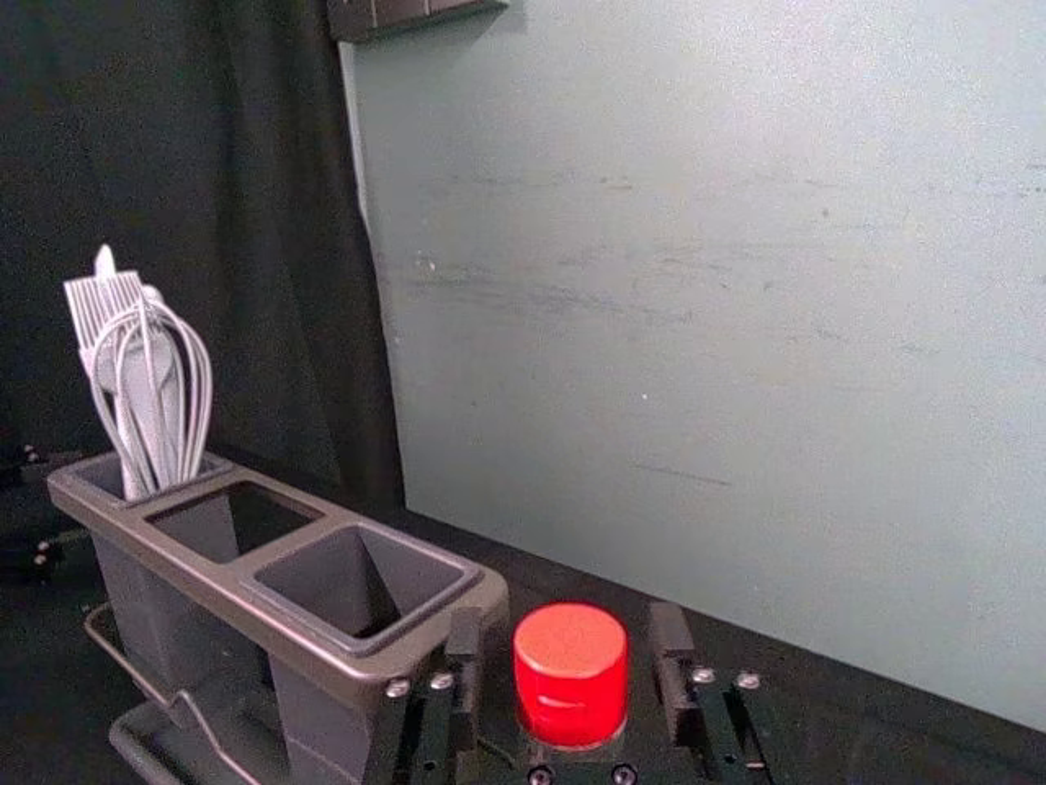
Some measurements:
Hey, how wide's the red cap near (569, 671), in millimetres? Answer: 29 millimetres
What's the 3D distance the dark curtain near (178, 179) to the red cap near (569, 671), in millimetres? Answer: 847 millimetres
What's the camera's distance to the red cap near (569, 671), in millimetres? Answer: 154 millimetres
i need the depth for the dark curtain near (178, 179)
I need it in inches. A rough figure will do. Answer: 31 inches
